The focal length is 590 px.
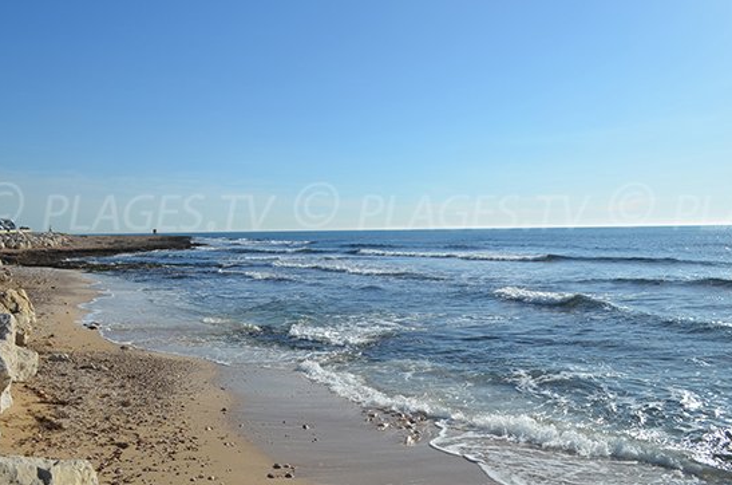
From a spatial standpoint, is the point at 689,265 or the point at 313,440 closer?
the point at 313,440

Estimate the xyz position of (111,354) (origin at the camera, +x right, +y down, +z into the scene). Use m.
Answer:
(-5.02, 2.21, 11.49)

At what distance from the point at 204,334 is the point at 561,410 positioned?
30.3ft

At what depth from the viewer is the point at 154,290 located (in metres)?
25.3

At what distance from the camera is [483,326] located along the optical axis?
52.0 feet

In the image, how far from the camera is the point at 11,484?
3.33 meters

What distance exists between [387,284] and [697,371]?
17669 mm

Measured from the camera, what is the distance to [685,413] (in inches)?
335

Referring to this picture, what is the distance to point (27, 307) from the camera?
40.4ft

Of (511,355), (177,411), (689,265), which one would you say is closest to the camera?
(177,411)

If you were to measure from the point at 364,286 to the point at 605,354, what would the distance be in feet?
51.2

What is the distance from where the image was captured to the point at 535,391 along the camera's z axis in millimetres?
9589

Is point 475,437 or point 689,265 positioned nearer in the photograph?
point 475,437

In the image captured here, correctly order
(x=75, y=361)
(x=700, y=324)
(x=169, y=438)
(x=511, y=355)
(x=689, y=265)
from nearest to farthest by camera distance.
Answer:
(x=169, y=438)
(x=75, y=361)
(x=511, y=355)
(x=700, y=324)
(x=689, y=265)

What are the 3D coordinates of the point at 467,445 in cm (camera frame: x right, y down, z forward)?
(122, 243, 708)

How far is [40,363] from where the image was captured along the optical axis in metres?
9.69

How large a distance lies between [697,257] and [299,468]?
164 ft

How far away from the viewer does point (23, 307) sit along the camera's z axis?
11.7 m

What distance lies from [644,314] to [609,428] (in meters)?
11.2

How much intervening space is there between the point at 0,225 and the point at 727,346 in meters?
84.2

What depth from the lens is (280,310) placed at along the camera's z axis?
62.5 ft

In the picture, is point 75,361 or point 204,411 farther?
point 75,361

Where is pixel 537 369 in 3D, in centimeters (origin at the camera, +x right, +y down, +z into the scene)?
(321, 237, 1107)
